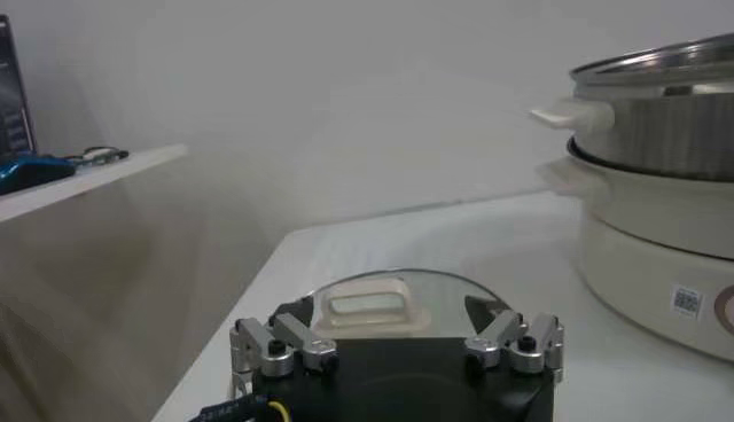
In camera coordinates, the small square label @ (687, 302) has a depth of 27.1 centimetres.
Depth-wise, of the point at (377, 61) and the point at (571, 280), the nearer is the point at (571, 280).
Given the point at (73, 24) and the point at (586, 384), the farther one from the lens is the point at (73, 24).
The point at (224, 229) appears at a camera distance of 78.2 centimetres.
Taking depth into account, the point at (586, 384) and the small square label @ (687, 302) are 9.4 centimetres apart.
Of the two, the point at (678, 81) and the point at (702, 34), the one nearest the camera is the point at (678, 81).
